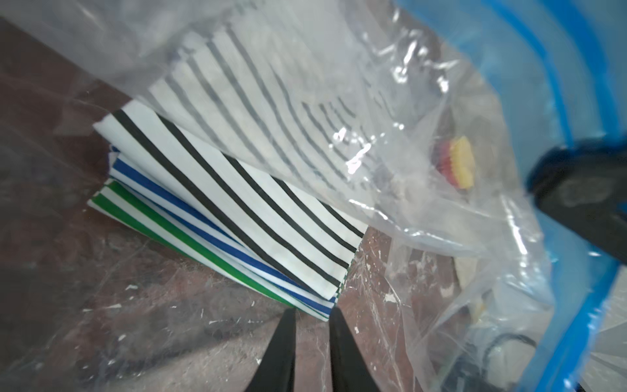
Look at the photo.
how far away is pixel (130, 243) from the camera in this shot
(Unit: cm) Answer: Around 13.5cm.
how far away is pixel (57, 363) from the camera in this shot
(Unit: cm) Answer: Around 11.1cm.
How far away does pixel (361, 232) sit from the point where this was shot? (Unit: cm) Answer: Around 22.7cm.
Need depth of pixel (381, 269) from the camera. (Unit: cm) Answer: Around 29.1cm.
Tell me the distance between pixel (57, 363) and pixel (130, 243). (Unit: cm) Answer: Around 6.0cm.
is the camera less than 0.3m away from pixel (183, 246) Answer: Yep.
